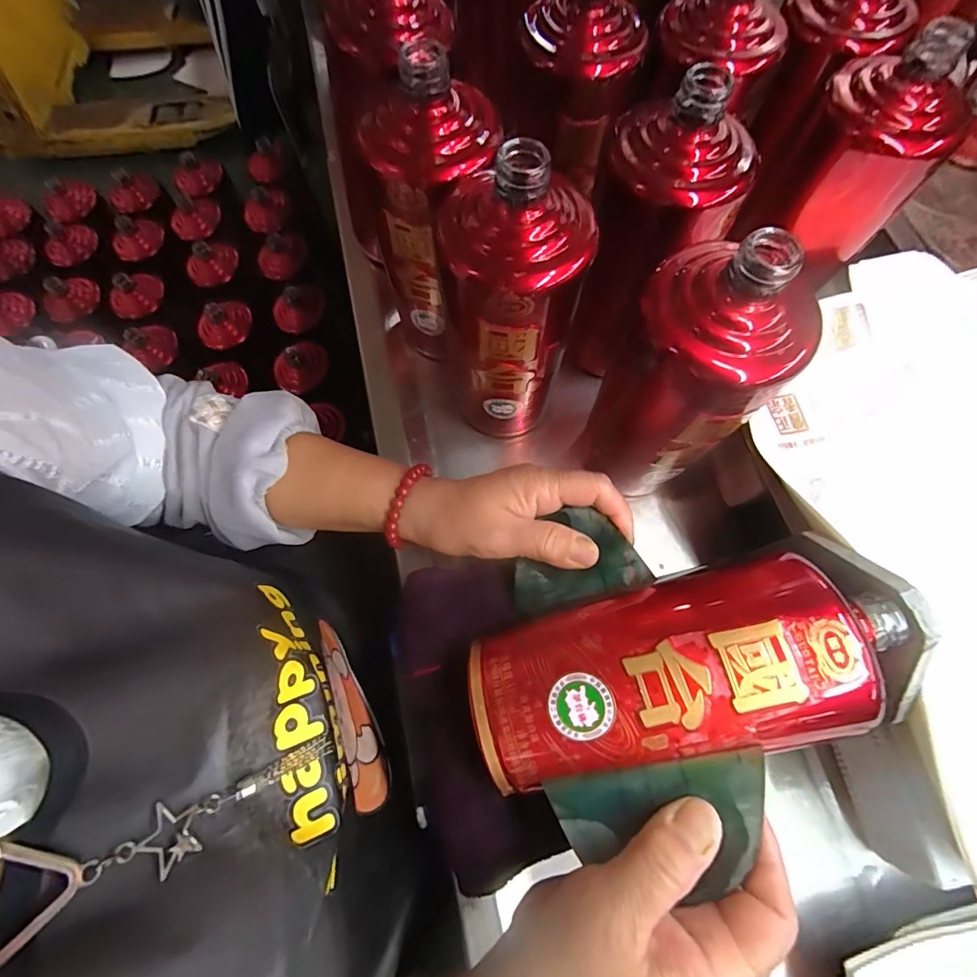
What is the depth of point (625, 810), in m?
0.191
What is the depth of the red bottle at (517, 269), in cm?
28.6
